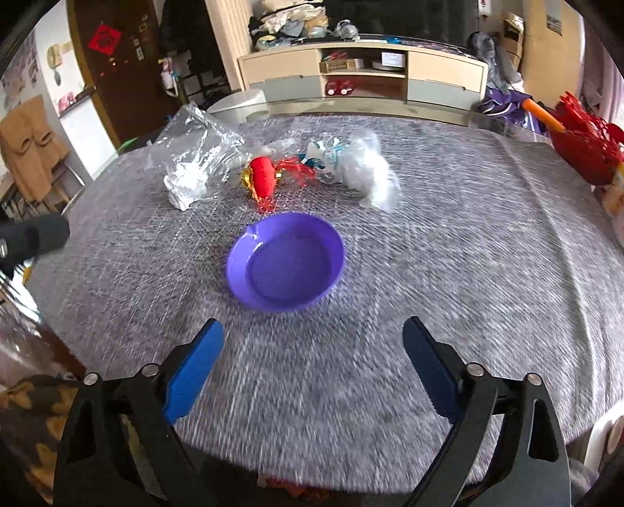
| the spot at pixel column 433, row 435 depth estimate (centimeters) | 8.6 |
| depth diff the spot at pixel column 291, row 122 - the spot at pixel column 494, row 366 (centimeters) | 21.5 |
| depth of the spot at pixel column 332, row 205 (centimeters) | 19.4 |
